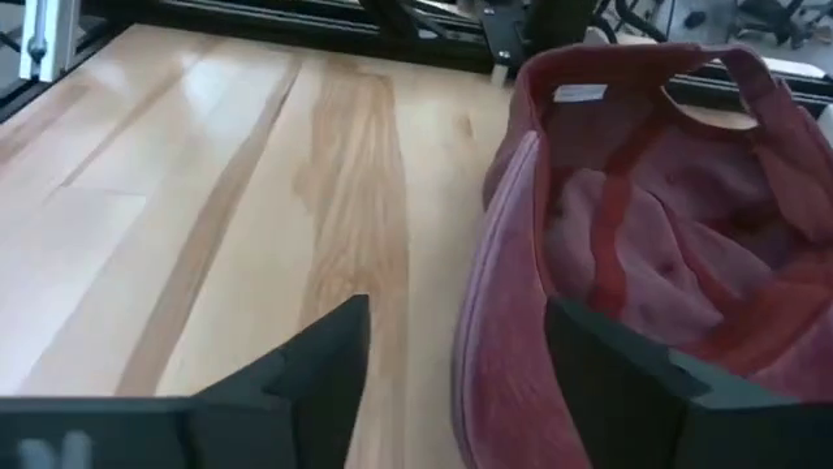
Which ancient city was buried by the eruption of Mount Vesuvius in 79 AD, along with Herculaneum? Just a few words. Pompeii
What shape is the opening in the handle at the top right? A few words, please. a rounded oval
What is the forward (approach-axis) distance from the jaw tips to the spot @ column 652, row 223? Reply in plain English. To be level with the spot @ column 652, row 223, the gripper must still advance 11.9 centimetres.
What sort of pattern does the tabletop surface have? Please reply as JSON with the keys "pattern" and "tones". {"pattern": "wood grain in long planks", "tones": ["pale cream", "light brown"]}
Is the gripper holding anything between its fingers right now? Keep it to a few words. no, nothing between them
Left or right: where is the spot @ column 652, row 223 relative to the jaws? Reply in plain English. The spot @ column 652, row 223 lies to the gripper's right.
